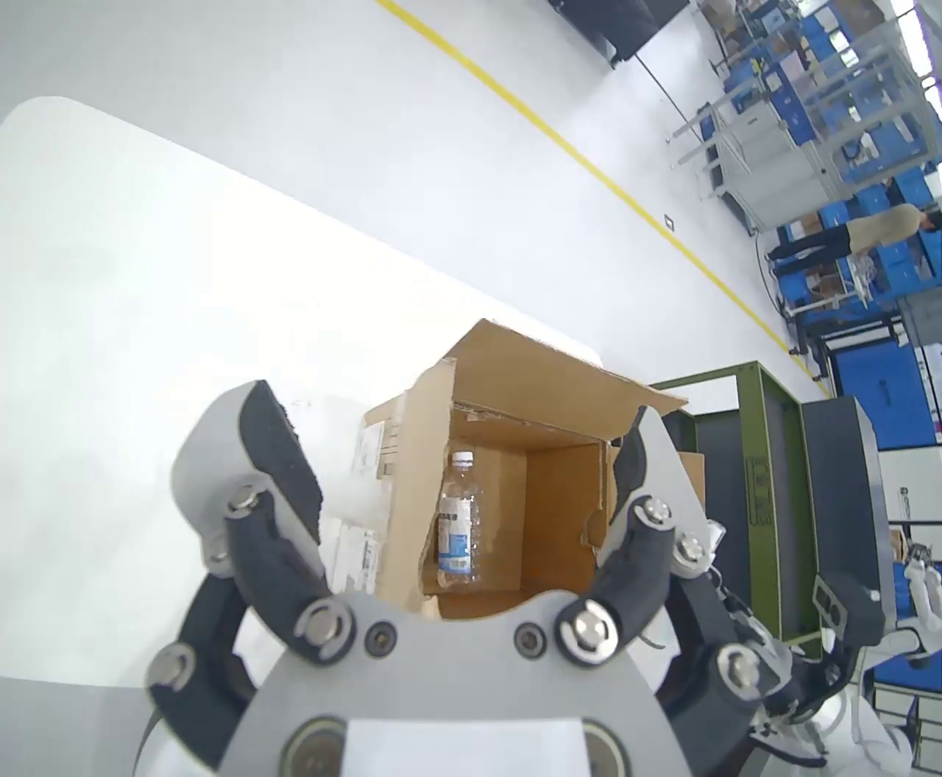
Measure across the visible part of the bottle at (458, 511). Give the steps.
Actual size ~ 17.4 cm
Opposite edges: (457, 585), (459, 452)
Size in the image = sqrt((459 - 457)**2 + (585 - 452)**2) = 133 px
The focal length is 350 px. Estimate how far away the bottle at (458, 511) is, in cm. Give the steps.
Depth = focal length * actual size / size in the image = 350 * 17.4 / 133 = 45.8 cm
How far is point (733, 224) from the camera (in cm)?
341.0
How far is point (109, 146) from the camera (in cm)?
37.1
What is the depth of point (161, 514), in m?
0.347
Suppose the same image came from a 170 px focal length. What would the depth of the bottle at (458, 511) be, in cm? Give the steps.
Depth = focal length * actual size / size in the image = 170 * 17.4 / 133 = 22.2 cm
